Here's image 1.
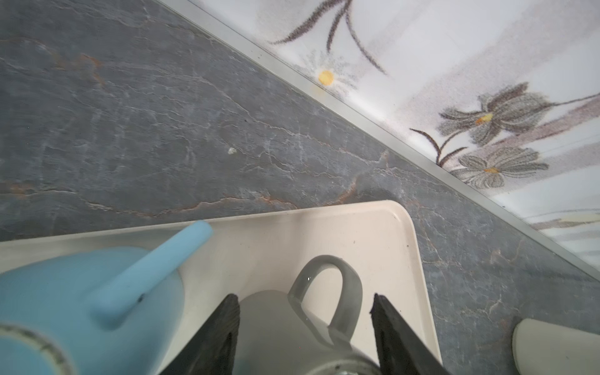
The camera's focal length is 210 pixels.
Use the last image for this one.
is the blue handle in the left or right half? left
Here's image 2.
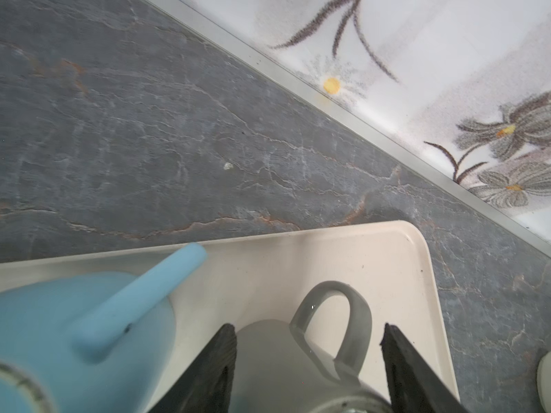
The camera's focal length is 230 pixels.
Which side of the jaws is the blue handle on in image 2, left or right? left
